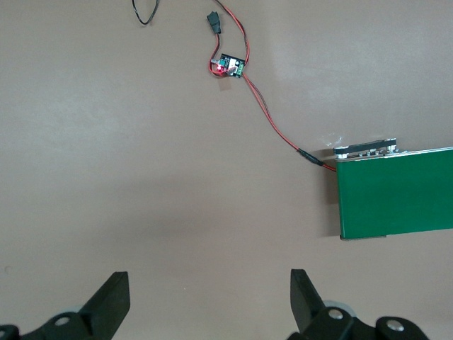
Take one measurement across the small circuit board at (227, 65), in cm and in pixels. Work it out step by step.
Real span ≈ 6.1 cm
Endpoints: (213, 60), (242, 70)
Span in pixels = √((242 - 213)² + (70 - 60)²) = 31 px
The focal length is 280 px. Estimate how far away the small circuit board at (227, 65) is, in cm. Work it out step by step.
Depth = focal length · real span / span in pixels = 280 · 6.1 / 31 = 55.1 cm
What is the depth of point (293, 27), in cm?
52.4
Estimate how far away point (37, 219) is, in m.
0.63
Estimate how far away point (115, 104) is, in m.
0.57
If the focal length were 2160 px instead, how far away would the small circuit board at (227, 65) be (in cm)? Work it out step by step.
Depth = focal length · real span / span in pixels = 2160 · 6.1 / 31 = 425.0 cm
